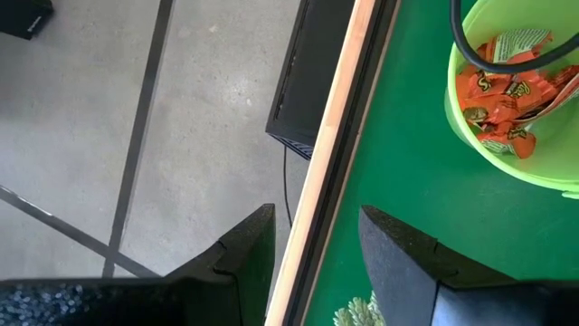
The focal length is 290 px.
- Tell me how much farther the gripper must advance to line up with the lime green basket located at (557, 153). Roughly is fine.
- 131mm
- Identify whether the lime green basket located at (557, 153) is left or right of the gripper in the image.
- Right
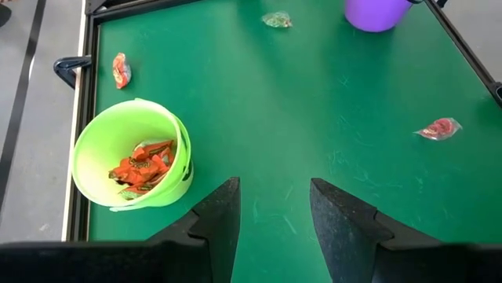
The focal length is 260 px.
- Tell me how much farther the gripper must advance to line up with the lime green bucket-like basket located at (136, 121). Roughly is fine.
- 276mm
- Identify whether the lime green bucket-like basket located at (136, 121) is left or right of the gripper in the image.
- Left
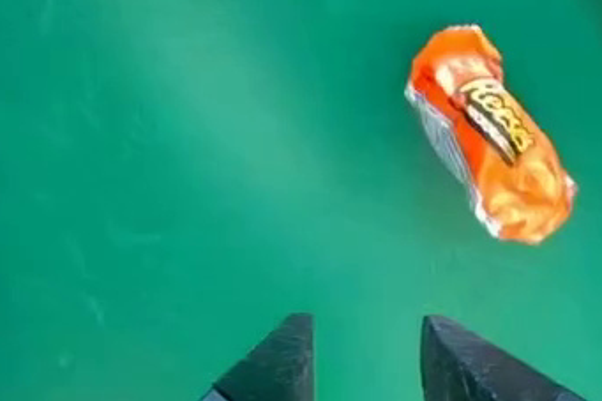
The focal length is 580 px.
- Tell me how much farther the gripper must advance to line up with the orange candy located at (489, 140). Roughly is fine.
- 87mm
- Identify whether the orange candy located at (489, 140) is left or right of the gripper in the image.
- Right
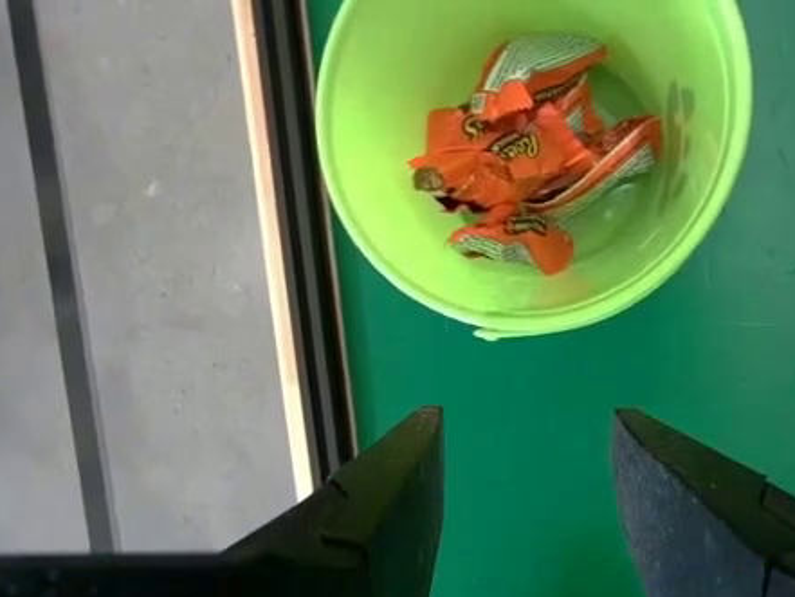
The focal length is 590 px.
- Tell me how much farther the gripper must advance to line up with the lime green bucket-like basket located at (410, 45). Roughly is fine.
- 163mm
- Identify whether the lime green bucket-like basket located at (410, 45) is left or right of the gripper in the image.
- Left
